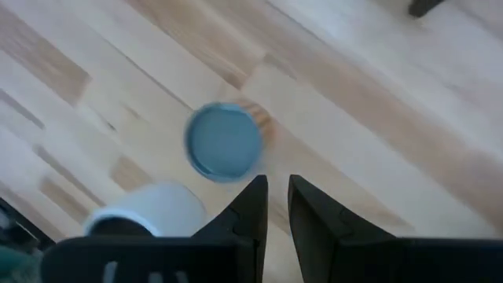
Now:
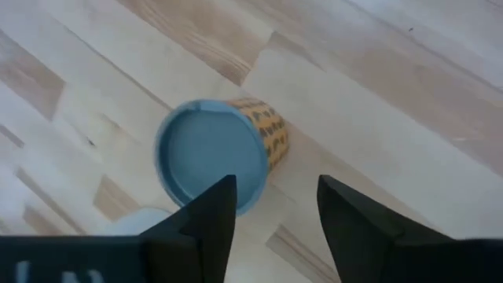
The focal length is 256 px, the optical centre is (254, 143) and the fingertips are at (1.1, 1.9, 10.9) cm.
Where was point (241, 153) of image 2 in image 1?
[245, 139]
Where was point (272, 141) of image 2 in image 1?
[264, 132]
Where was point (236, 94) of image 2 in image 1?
[238, 97]
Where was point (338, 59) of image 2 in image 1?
[311, 78]
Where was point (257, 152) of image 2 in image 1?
[256, 140]
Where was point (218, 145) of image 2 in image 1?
[230, 134]
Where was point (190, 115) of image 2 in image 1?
[212, 111]
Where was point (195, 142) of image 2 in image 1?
[213, 131]
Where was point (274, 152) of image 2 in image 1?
[265, 139]
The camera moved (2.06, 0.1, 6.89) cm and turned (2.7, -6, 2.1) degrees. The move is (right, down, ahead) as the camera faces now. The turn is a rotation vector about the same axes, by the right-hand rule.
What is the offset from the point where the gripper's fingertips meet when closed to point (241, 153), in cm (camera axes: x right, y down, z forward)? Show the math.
Match in image 1: (245, 139)
Lens distortion: small
Without the rotation = (245, 139) rotated by (-2.7, 6, -2.1) degrees = (272, 151)
Parallax in x = 272 - 241 = 31 px
Pixels from centre = 272 - 254 = 18 px
Depth = (focal length * move right - pixels from centre * move ahead) / parallax = (256 * 2.06 - 18 * 6.89) / 31 = (527.36 - 124.02) / 31 = 403.34 / 31 = 13.0 cm
Right of the camera = (x - centre x) * depth / focal length = (241 - 254) * 13.0 / 256 = -0.7 cm
Down from the camera = (y - centre y) * depth / focal length = (153 - 143) * 13.0 / 256 = 0.5 cm
From the fingertips = (right, down, depth) - fingertips = (-0.7, 0.5, 13.0) - (1.1, 1.9, 10.9) = (-1.8, -1.4, 2.1) cm
Is that point where the fingertips would close? no
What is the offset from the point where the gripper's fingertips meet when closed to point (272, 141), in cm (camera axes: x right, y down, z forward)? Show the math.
Match in image 1: (264, 132)
Lens distortion: small
Without the rotation = (264, 132) rotated by (-2.7, 6, -2.1) degrees = (291, 143)
Parallax in x = 291 - 272 = 19 px
Pixels from centre = 291 - 254 = 37 px
Depth = (focal length * move right - pixels from centre * move ahead) / parallax = (256 * 2.06 - 37 * 6.89) / 19 = (527.36 - 254.93) / 19 = 272.43 / 19 = 14.3 cm
Right of the camera = (x - centre x) * depth / focal length = (272 - 254) * 14.3 / 256 = 1.0 cm
Down from the camera = (y - centre y) * depth / focal length = (141 - 143) * 14.3 / 256 = -0.1 cm
From the fingertips = (right, down, depth) - fingertips = (1.0, -0.1, 14.3) - (1.1, 1.9, 10.9) = (-0.1, -2.0, 3.4) cm
Is that point where the fingertips would close? no
